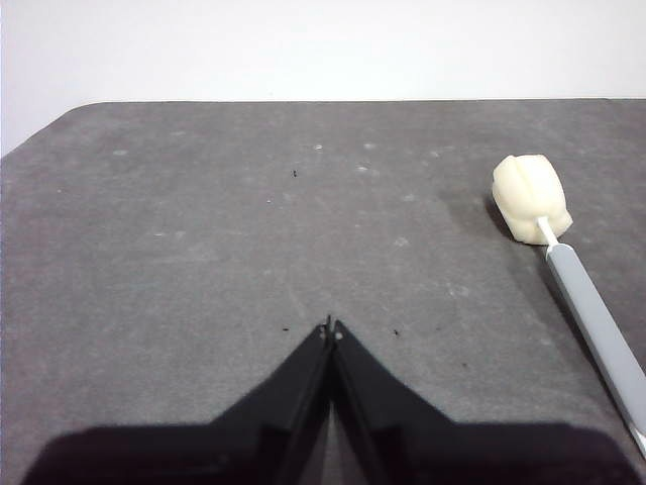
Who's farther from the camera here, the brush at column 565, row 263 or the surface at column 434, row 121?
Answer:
the surface at column 434, row 121
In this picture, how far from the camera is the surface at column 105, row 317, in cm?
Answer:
about 30.5 cm
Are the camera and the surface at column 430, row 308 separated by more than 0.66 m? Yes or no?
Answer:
no
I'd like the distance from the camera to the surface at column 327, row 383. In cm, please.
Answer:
about 11.5 cm
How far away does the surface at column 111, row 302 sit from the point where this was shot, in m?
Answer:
about 0.318 m
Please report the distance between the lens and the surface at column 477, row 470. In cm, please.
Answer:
about 5.2 cm
